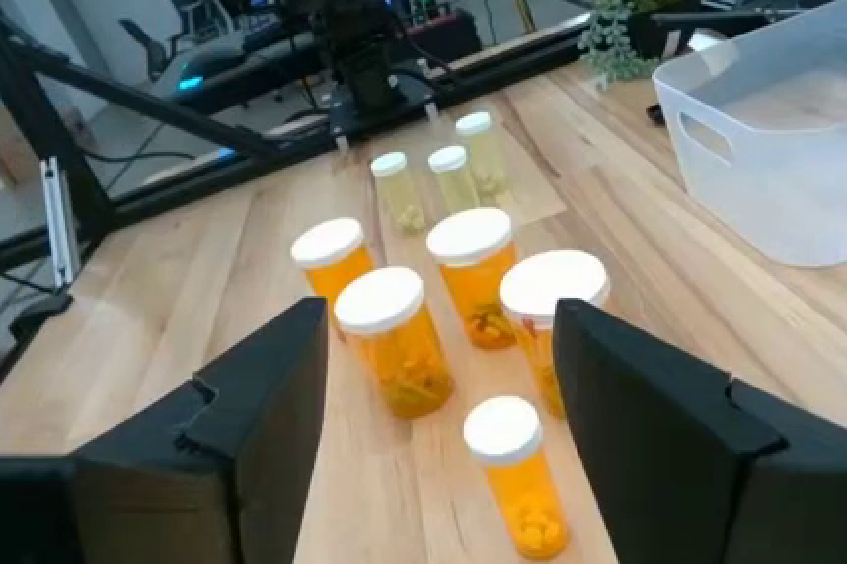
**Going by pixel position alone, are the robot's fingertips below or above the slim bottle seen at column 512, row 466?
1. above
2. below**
1

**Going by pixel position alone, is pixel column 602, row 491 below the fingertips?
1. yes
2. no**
1

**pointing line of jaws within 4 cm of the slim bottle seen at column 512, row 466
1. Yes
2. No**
2

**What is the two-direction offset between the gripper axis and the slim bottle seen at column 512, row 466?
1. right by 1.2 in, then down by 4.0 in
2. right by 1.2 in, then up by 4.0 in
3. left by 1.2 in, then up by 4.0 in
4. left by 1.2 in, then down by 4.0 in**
1

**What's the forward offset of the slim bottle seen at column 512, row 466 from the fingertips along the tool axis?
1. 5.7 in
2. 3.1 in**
2

